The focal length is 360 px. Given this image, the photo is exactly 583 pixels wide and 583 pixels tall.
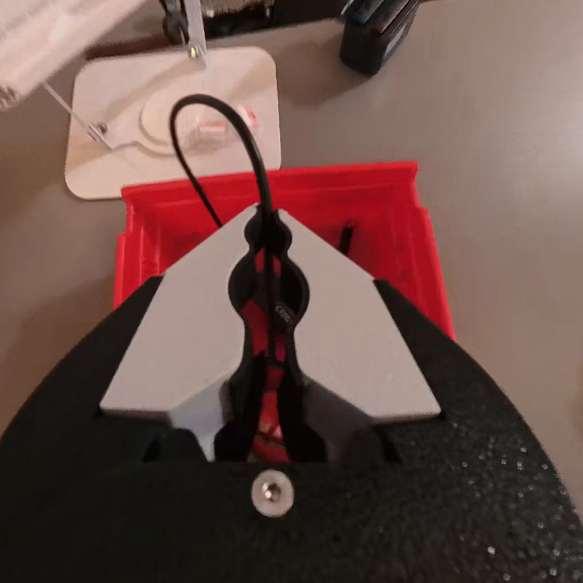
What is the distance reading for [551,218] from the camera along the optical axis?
348 millimetres

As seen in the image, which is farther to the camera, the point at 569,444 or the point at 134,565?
the point at 569,444

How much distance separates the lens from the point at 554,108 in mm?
361

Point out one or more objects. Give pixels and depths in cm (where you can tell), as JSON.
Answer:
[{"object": "white base plate", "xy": [121, 99], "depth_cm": 35.2}, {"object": "red bin", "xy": [399, 189], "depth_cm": 26.6}, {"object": "slim black usb hub", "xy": [280, 311]}]

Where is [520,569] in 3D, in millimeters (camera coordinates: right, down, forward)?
(27, 33, 50)

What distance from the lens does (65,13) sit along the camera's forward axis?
0.602 feet

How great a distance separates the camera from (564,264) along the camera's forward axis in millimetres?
343

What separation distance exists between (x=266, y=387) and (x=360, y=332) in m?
0.25

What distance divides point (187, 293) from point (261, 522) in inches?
2.10

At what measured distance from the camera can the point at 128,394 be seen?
0.222ft

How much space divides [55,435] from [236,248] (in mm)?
62

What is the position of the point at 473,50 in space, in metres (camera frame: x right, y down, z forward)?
(0.196, -0.264, 0.368)

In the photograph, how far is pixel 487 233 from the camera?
0.35 m

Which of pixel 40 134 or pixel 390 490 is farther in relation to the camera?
pixel 40 134

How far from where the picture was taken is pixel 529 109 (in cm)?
36.1

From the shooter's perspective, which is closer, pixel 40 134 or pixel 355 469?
pixel 355 469

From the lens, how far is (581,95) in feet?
1.19
